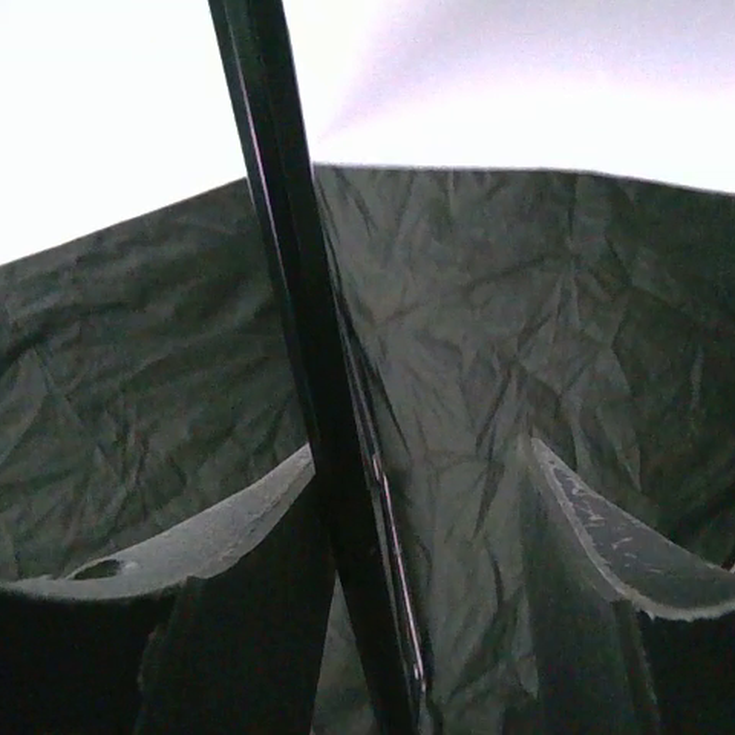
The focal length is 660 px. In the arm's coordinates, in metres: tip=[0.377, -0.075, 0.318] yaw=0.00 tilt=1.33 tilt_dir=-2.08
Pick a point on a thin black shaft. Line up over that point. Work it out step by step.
Thin black shaft: pixel (253, 37)
Where the gripper would land: right of the picture
Offset right in the picture ≈ -0.078 m
Offset up in the picture ≈ 0.046 m
Picture right, in the arm's axes = (cos(yaw), sin(yaw)) = (cos(0.00), sin(0.00)) = (1.000, 0.000)
Picture up, in the arm's axes = (-sin(yaw), cos(yaw)) = (0.000, 1.000)
Move = offset right × picture right + offset up × picture up = -0.078 × (1.000, 0.000) + 0.046 × (0.000, 1.000) = (-0.078, 0.046) m
Target = tip + move = (0.377, -0.075) + (-0.078, 0.046) = (0.299, -0.029) m
Distance to move = √((-0.078)² + 0.046²) = 0.091 m
Lined up already (within 0.02 m)? 0.091 ≥ 0.02, so no
